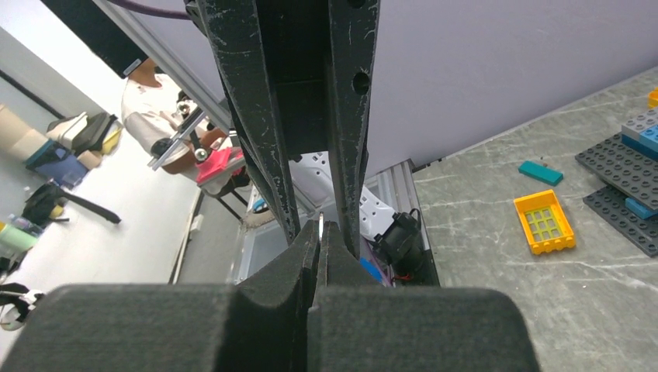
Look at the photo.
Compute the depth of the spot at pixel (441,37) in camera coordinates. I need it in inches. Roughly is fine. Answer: 26 in
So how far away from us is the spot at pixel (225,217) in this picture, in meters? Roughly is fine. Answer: 2.80 m
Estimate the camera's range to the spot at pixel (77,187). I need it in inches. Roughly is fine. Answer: 91 in
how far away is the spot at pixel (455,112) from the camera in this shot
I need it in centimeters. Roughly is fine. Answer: 77 cm
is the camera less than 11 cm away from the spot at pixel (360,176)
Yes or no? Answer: no
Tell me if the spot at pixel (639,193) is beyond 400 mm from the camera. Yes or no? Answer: yes
